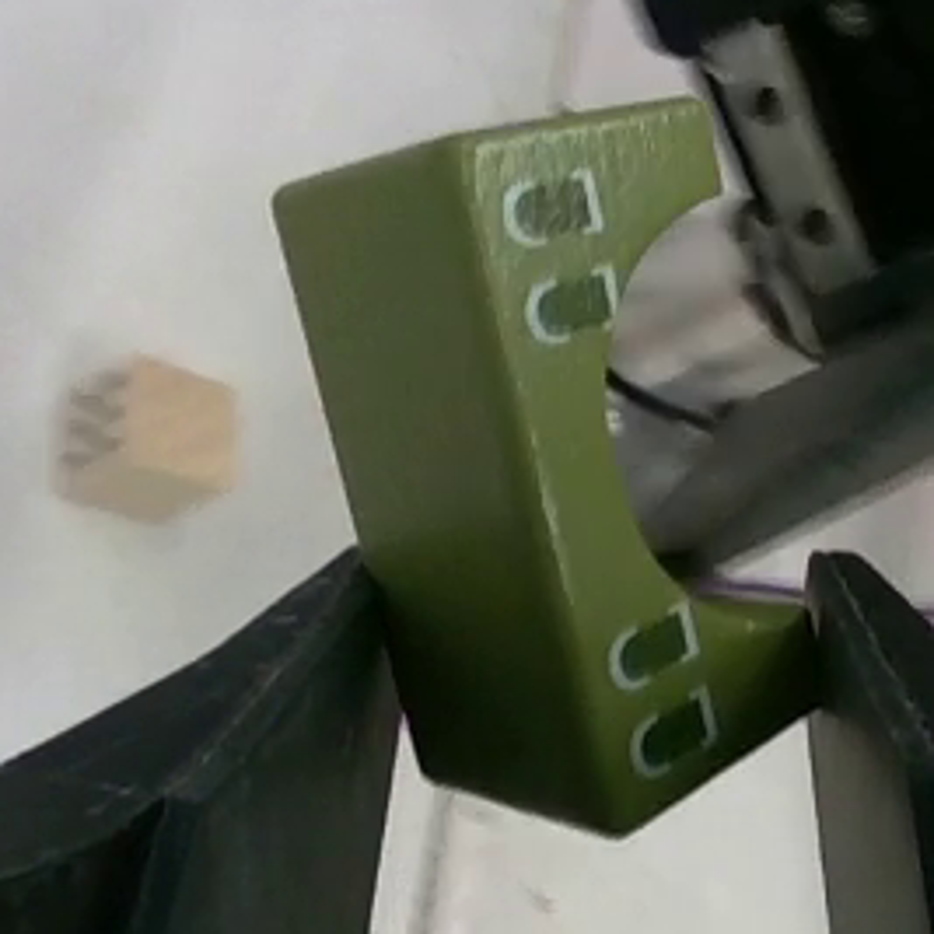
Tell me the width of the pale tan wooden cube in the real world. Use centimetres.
4.2 centimeters.
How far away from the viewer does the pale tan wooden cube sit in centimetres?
33.8 centimeters.
